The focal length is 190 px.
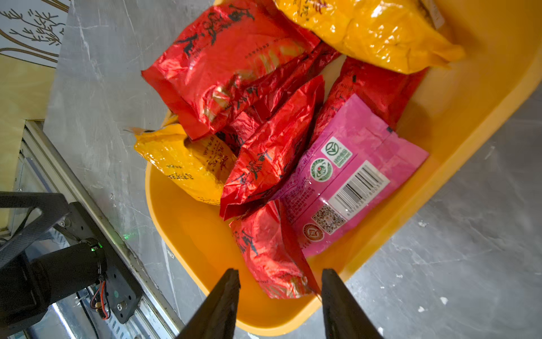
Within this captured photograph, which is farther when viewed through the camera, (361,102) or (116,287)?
(116,287)

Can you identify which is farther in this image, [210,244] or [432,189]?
[210,244]

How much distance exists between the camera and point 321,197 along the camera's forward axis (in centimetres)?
12.2

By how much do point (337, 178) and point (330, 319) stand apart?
67 mm

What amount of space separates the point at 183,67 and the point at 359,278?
20.1 centimetres

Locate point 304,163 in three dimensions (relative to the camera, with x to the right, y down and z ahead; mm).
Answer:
(20, -4, 127)

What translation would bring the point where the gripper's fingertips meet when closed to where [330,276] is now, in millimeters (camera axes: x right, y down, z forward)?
(24, -6, -9)

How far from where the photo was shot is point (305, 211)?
0.130 meters

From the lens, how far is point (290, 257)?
10.6 cm

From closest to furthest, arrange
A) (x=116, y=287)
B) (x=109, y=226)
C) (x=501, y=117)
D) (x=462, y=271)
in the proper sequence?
1. (x=501, y=117)
2. (x=462, y=271)
3. (x=116, y=287)
4. (x=109, y=226)

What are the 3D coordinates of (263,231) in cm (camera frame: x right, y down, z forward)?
(-0.7, 3.3, 11.1)

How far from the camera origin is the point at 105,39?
0.282 m

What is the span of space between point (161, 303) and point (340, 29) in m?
0.360

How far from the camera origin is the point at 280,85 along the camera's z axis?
132 mm

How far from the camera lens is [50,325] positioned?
40.6 cm

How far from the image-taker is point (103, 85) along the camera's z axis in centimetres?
29.1

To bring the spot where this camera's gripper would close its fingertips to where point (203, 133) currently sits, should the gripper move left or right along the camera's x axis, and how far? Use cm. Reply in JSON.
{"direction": "left", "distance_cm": 4.3}

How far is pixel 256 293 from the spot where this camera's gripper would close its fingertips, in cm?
7.7

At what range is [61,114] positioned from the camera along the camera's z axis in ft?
1.124

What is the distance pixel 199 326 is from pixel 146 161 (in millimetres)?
263

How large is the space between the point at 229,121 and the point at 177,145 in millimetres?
34

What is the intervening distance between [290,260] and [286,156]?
5.7 cm

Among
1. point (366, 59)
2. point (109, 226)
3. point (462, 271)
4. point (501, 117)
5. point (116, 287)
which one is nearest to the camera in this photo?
point (501, 117)

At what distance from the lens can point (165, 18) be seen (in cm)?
23.4

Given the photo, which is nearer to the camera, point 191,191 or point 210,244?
point 191,191

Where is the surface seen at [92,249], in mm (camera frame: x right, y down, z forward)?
(-280, 113, 290)

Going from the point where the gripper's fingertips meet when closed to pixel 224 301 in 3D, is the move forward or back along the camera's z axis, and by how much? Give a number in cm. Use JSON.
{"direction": "back", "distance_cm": 2.3}
